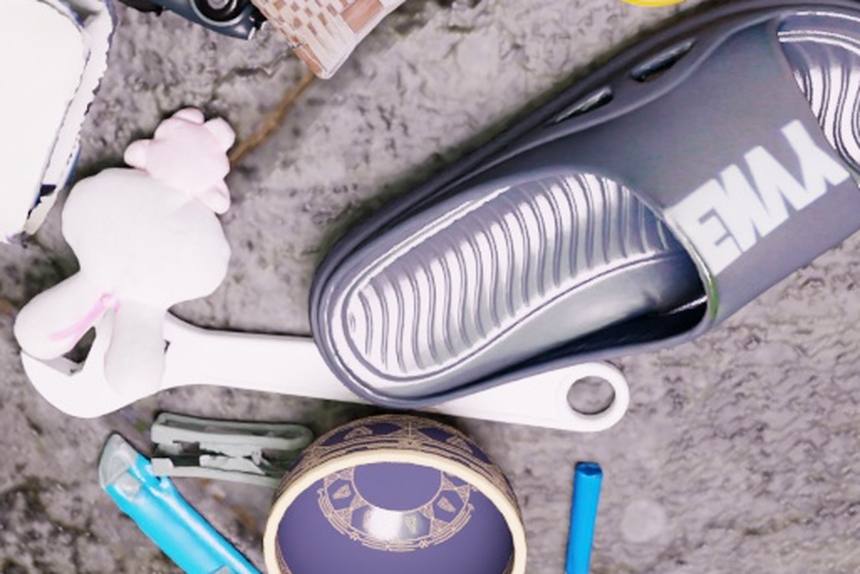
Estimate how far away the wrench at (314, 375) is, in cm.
69.2
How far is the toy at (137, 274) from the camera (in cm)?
66.2
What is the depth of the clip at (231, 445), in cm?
71.3
